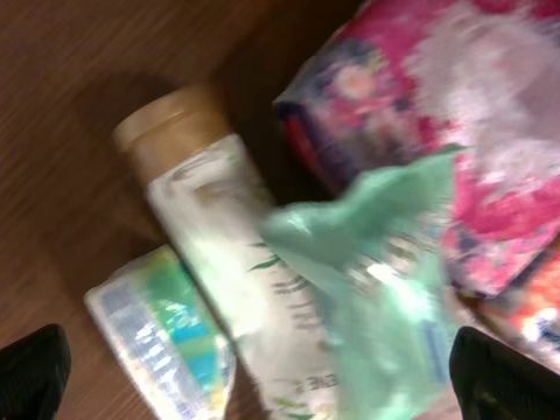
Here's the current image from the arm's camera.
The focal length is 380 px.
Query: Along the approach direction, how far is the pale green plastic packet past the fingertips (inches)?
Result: 1.7 in
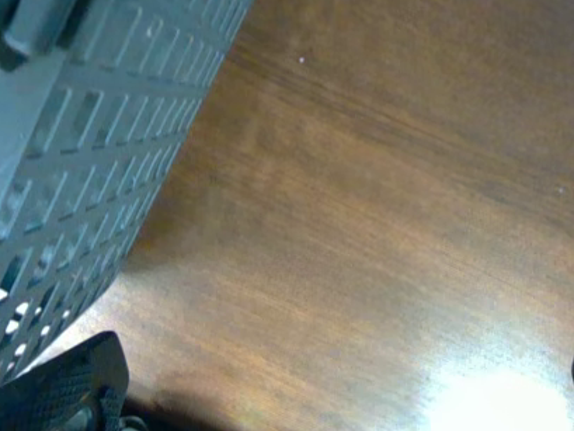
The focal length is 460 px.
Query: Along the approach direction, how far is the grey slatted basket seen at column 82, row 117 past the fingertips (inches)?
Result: 4.1 in
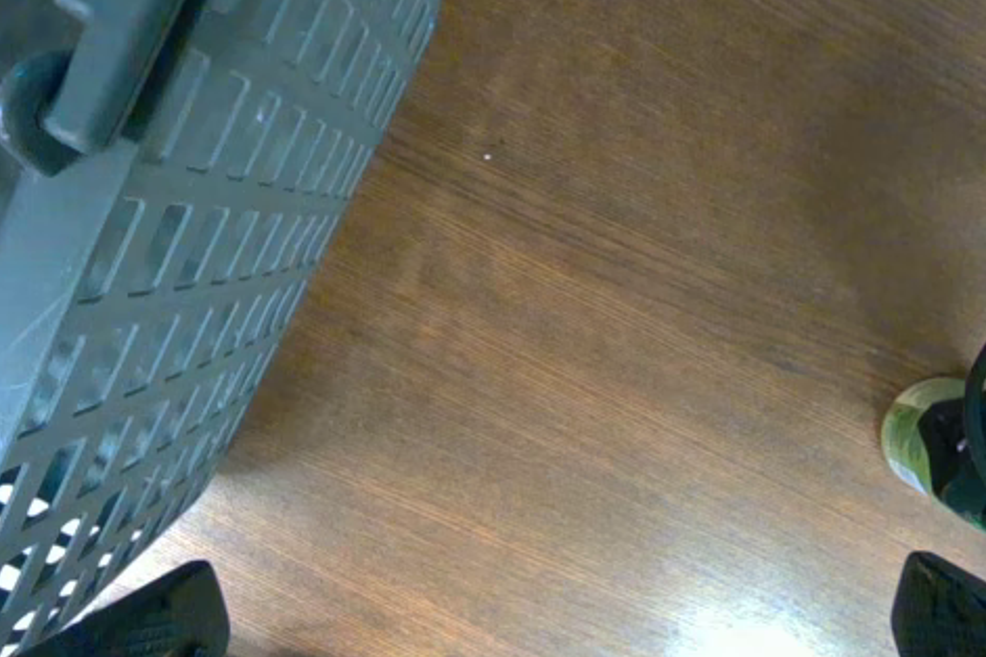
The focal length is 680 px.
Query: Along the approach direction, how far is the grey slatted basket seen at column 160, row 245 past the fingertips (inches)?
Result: 4.1 in
